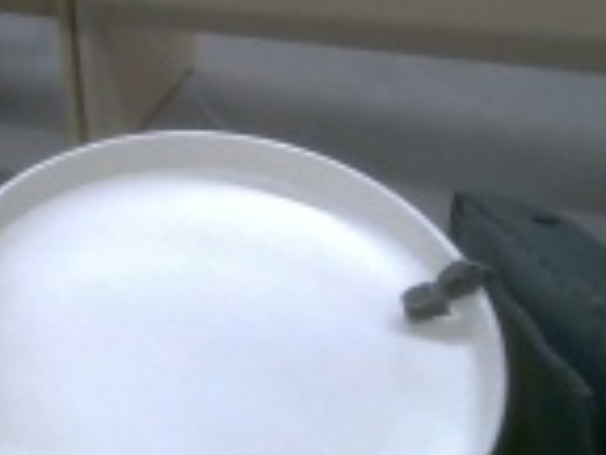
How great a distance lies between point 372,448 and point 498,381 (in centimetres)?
1.3

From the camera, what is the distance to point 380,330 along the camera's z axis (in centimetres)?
9.4

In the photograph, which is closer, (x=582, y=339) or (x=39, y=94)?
(x=582, y=339)

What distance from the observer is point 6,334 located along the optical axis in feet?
0.281

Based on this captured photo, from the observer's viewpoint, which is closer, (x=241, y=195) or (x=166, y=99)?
(x=241, y=195)

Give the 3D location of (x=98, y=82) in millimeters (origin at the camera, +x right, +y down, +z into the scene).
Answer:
(-399, -285, 1751)

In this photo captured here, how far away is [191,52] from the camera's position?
2.190m

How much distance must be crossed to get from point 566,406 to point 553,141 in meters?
2.018

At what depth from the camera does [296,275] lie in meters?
0.098

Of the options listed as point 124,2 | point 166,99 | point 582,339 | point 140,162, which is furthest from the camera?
point 166,99

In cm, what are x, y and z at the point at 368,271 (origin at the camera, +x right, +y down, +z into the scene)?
(0.6, 0.5, 10.1)

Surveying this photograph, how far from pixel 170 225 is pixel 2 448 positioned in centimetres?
3.5

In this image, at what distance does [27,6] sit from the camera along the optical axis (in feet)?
5.378

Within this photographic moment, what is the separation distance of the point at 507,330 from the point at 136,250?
0.124 ft

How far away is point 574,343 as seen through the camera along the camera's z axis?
0.086 meters

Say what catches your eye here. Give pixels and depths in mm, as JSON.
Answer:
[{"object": "upturned top cup", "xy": [208, 398], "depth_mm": 85}]

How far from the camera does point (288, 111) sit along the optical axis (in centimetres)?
208.2

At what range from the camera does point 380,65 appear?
7.589 ft
